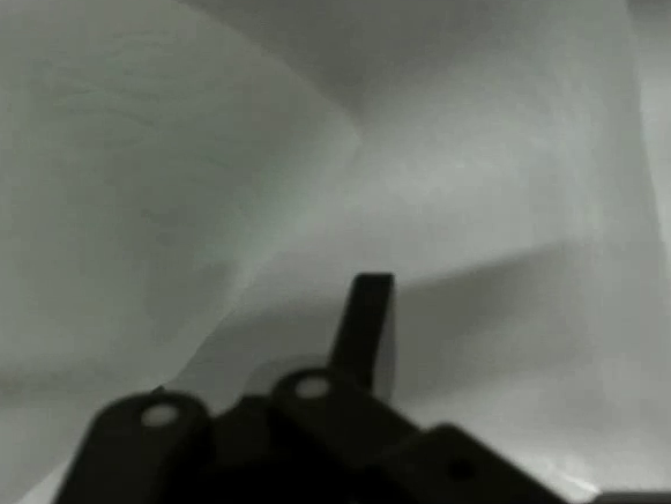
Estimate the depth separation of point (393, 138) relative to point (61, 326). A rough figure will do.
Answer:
Point (393, 138) is more remote from the camera than point (61, 326) by 3 centimetres.
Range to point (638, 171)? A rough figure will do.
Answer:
Measured from the camera, point (638, 171) is 22 centimetres away.
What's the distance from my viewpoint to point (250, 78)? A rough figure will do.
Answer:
The camera's distance to point (250, 78) comes out to 23 centimetres.
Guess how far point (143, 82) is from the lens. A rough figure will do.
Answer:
Point (143, 82) sits 22 centimetres from the camera.
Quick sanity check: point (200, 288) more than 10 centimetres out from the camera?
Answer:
yes
